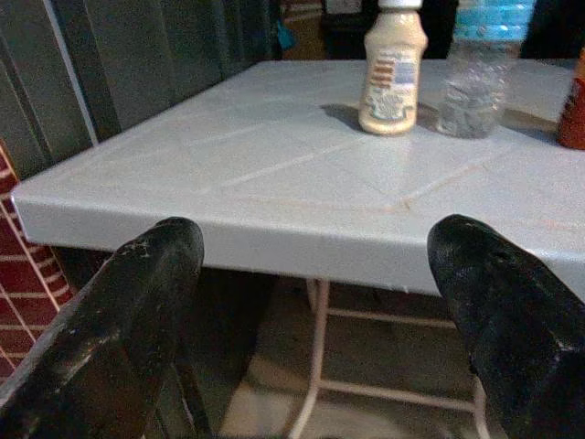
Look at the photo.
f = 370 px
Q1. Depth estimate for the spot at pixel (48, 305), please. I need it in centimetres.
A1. ~39.4 centimetres

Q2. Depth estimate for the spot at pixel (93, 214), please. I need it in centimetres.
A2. ~28.7 centimetres

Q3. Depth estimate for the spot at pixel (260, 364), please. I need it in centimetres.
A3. ~100.1 centimetres

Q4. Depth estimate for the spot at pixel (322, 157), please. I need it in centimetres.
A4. ~35.1 centimetres

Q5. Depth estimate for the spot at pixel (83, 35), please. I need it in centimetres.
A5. ~37.8 centimetres

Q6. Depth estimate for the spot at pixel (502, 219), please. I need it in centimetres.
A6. ~24.7 centimetres

